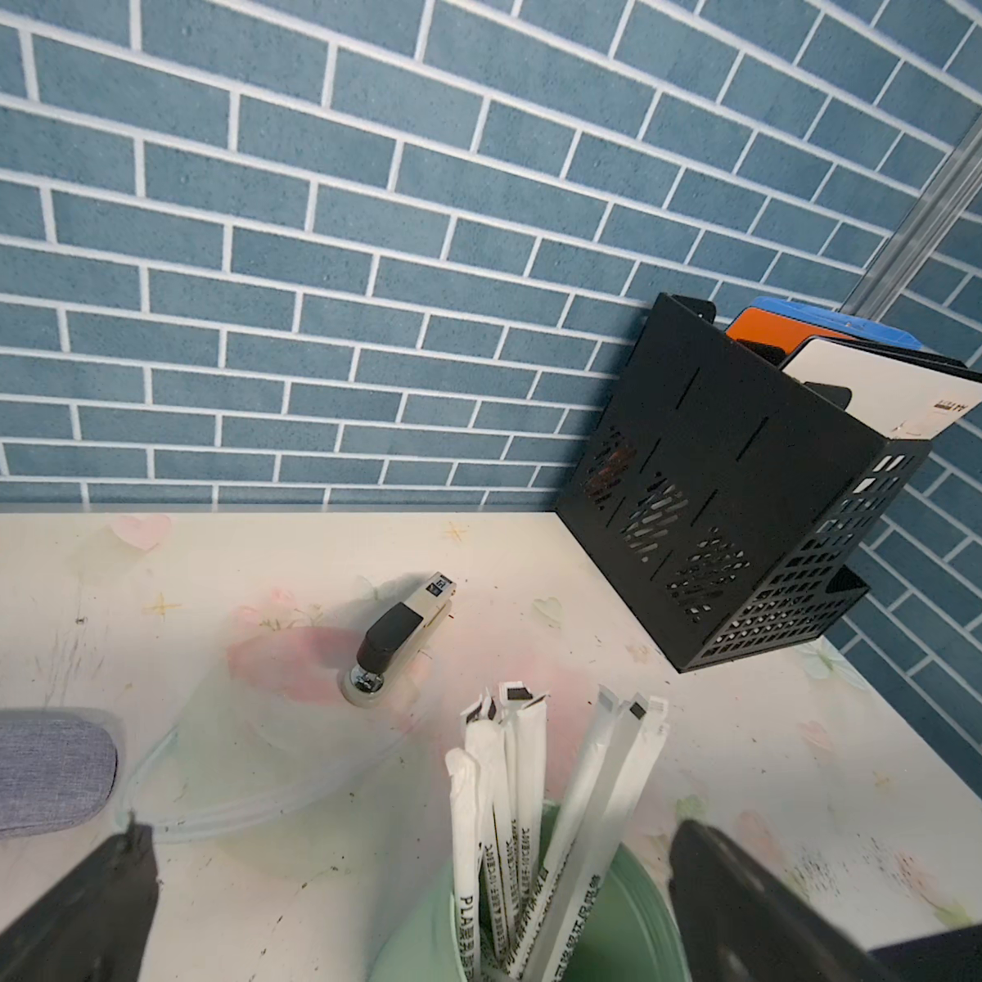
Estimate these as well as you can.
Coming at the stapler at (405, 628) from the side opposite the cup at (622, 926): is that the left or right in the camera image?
left

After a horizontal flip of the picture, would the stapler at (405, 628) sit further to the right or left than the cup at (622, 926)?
right

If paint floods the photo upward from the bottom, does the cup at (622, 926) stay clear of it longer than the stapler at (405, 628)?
no

